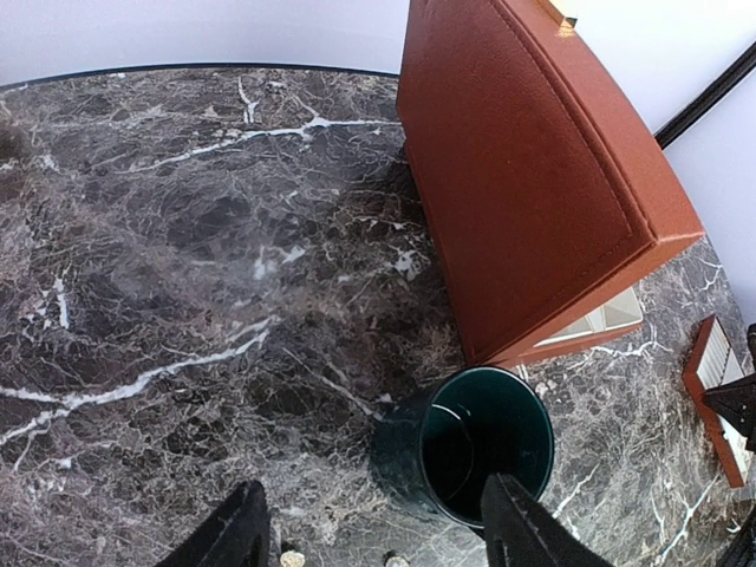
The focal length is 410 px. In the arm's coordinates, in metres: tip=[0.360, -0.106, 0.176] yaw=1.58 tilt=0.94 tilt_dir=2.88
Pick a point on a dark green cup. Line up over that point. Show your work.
Dark green cup: at (474, 428)
Going straight down, the gripper lands at: (287, 485)
Offset right in the image ≈ 0.126 m
Offset up in the image ≈ 0.038 m
Image right, in the arm's axes = (cos(yaw), sin(yaw)) = (cos(1.58), sin(1.58)) = (-0.009, 1.000)
Image up, in the arm's axes = (-sin(yaw), cos(yaw)) = (-1.000, -0.009)
Move = offset right * image right + offset up * image up = 0.126 * (-0.009, 1.000) + 0.038 * (-1.000, -0.009) = (-0.039, 0.126) m
New position = tip + move = (0.360, -0.106) + (-0.039, 0.126) = (0.321, 0.020) m
Length of the move = sqrt((-0.039)^2 + 0.126^2) = 0.132 m
Lined up before moving (within 0.02 m)? 0.132 >= 0.02, so no
